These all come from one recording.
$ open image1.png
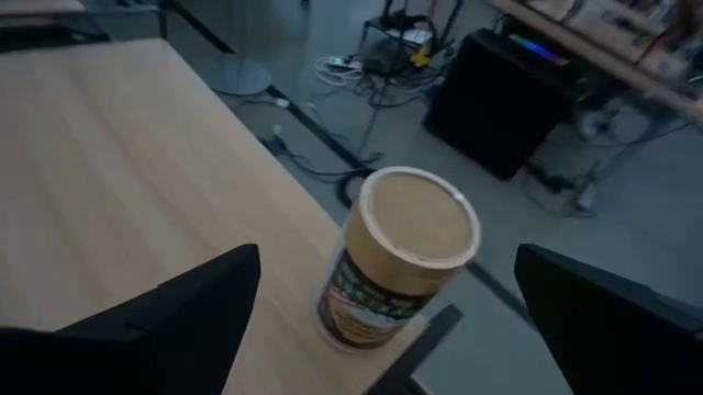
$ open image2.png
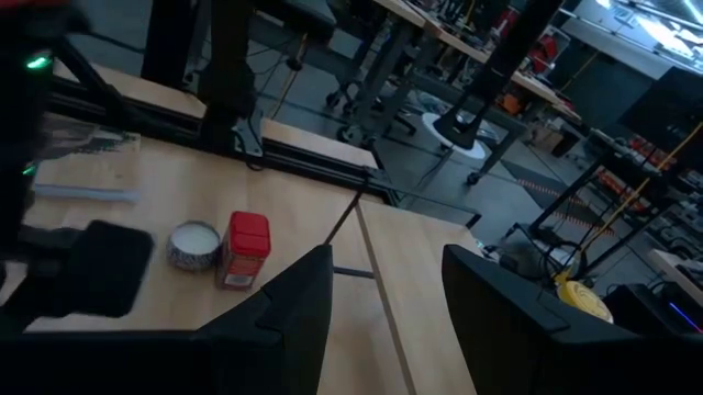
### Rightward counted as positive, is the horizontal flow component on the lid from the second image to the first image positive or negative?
Positive

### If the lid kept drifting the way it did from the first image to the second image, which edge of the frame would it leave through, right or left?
Left

